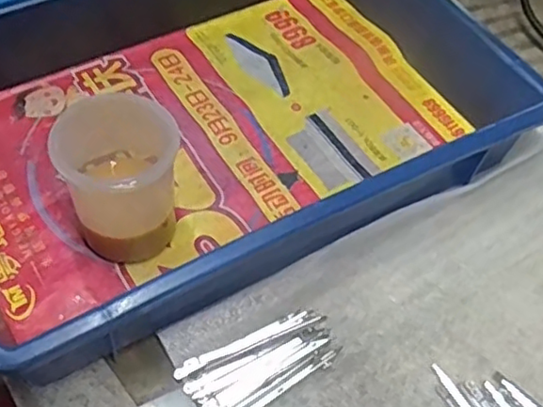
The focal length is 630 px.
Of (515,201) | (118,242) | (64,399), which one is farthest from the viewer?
(515,201)

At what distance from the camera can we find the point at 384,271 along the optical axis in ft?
1.498

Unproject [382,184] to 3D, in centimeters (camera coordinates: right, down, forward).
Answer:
(7.2, -1.1, 41.6)

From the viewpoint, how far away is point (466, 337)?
1.412 feet

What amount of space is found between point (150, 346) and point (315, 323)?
4.32 inches

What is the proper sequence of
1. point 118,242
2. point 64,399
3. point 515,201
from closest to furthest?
point 64,399 < point 118,242 < point 515,201

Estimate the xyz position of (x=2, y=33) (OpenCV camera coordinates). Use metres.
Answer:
(-0.203, -0.127, 0.484)

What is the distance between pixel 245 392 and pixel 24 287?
0.167 m

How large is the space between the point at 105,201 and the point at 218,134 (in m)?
0.151

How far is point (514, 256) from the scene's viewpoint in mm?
474

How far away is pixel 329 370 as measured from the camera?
0.405 m

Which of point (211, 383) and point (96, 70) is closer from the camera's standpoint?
point (211, 383)

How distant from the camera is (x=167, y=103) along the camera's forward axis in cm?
52.5

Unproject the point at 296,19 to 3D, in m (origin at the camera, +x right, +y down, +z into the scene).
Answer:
(0.022, -0.166, 0.595)

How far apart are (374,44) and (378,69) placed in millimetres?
27

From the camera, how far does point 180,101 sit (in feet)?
1.726

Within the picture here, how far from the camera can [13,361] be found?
1.040 feet

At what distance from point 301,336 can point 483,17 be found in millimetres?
388

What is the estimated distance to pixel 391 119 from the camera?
53.7 cm

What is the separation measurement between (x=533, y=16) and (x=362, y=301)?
33.7cm

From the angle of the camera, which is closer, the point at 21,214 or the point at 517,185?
the point at 21,214

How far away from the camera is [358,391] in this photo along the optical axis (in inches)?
15.75

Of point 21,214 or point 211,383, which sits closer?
point 211,383
